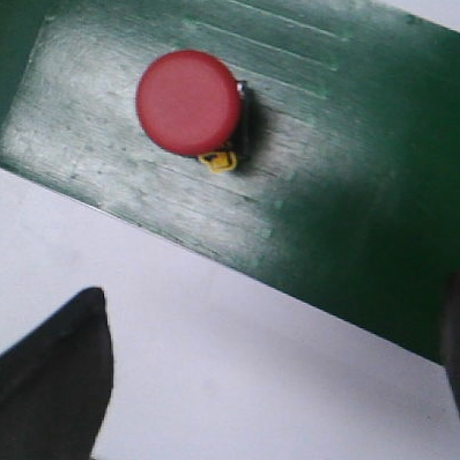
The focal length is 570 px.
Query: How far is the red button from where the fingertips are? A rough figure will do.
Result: 101 mm
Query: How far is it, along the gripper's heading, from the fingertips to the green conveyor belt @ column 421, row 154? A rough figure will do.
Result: 155 mm
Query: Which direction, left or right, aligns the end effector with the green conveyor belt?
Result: right
